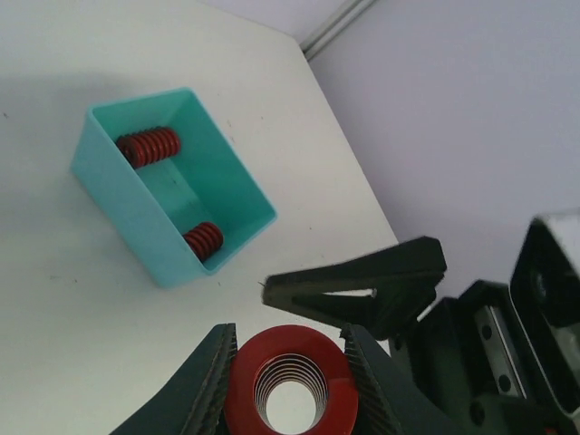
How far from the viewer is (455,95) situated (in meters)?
0.596

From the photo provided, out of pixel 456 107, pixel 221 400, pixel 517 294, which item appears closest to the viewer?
pixel 221 400

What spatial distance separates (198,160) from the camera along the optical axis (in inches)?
13.56

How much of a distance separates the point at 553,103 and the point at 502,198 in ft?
0.515

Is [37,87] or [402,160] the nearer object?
[37,87]

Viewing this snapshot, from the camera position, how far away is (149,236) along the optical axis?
0.862 feet

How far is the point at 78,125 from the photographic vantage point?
0.301 meters

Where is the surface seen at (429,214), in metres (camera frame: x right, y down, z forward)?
(0.263, -0.013, 0.664)

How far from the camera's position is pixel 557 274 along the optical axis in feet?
0.309

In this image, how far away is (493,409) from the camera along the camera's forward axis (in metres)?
0.109

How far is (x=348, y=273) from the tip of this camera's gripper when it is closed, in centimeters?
5.8

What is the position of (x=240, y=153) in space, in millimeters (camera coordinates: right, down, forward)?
(-60, -84, 441)

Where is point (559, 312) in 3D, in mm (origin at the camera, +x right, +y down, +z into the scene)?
(76, 25, 98)

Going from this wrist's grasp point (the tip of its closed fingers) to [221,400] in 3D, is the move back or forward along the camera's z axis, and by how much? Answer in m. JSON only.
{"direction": "back", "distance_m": 0.037}

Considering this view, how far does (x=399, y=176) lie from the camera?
680mm

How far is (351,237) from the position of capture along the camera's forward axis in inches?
21.76

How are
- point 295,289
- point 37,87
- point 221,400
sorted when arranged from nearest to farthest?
1. point 221,400
2. point 295,289
3. point 37,87

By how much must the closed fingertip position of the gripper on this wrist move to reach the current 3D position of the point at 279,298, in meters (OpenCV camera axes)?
(-0.005, 0.000, 0.062)

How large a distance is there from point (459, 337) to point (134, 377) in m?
0.224

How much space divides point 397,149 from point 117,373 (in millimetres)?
587

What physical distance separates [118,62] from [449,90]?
51.1 cm

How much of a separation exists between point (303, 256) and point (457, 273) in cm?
36.5

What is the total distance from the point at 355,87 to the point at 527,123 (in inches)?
11.85

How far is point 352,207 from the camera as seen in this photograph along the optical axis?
0.592 m

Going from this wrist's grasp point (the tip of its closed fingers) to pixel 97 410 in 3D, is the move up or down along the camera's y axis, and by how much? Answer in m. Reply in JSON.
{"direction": "down", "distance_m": 0.091}

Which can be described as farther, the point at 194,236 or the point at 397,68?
the point at 397,68

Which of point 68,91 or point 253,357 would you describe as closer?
point 253,357
